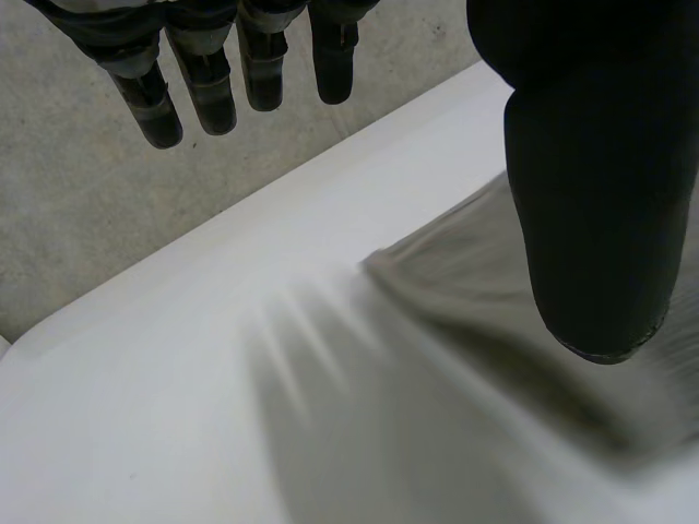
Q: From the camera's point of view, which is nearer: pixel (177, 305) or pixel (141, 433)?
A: Pixel (141, 433)
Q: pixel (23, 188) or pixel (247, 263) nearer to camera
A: Pixel (247, 263)
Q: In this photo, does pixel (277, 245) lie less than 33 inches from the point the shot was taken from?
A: Yes
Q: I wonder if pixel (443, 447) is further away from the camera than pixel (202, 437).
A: No
